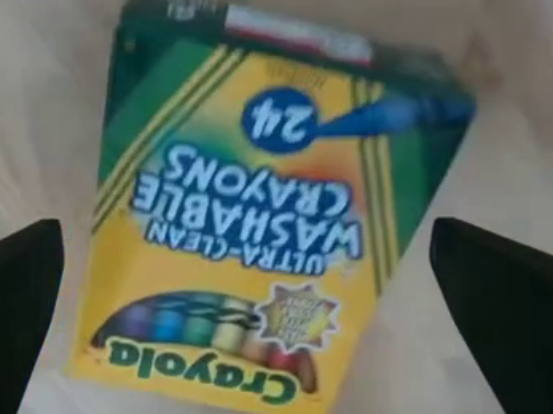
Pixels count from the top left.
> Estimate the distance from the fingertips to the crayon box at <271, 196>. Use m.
About 0.011 m from the crayon box at <271, 196>.
